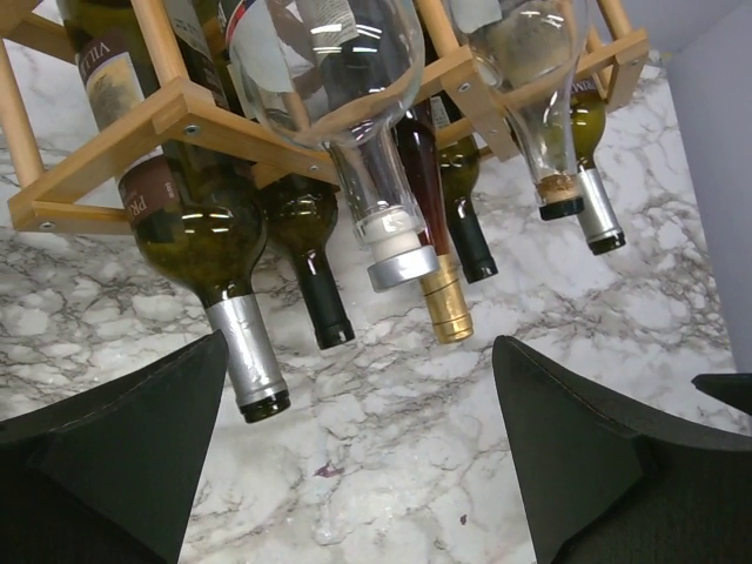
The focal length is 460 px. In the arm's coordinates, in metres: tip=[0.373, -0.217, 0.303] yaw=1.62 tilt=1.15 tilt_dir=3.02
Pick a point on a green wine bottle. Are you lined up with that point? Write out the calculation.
Green wine bottle: at (194, 212)
Where the gripper would land if lowered vertically: (257, 383)
Error right in the image ≈ -0.058 m
Error up in the image ≈ 0.080 m
Image right, in the arm's axes = (cos(yaw), sin(yaw)) = (cos(1.62), sin(1.62)) = (-0.049, 0.999)
Image up, in the arm's axes = (-sin(yaw), cos(yaw)) = (-0.999, -0.049)
Move = error right × image right + error up × image up = -0.058 × (-0.049, 0.999) + 0.080 × (-0.999, -0.049) = (-0.077, -0.062) m
Target = tip + move = (0.373, -0.217) + (-0.077, -0.062) = (0.296, -0.279) m
Distance to move = √((-0.077)² + (-0.062)²) = 0.099 m
Lined up (within 0.02 m)? 0.099 ≥ 0.02, so no
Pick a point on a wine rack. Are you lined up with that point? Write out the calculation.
Wine rack: at (181, 112)
Where the gripper would land if lowered vertically: (257, 383)
Error right in the image ≈ -0.064 m
Error up in the image ≈ 0.098 m
Image right, in the arm's axes = (cos(yaw), sin(yaw)) = (cos(1.62), sin(1.62)) = (-0.049, 0.999)
Image up, in the arm's axes = (-sin(yaw), cos(yaw)) = (-0.999, -0.049)
Move = error right × image right + error up × image up = -0.064 × (-0.049, 0.999) + 0.098 × (-0.999, -0.049) = (-0.095, -0.069) m
Target = tip + move = (0.373, -0.217) + (-0.095, -0.069) = (0.278, -0.286) m
Distance to move = √((-0.095)² + (-0.069)²) = 0.117 m
Lined up (within 0.02 m)? 0.117 ≥ 0.02, so no
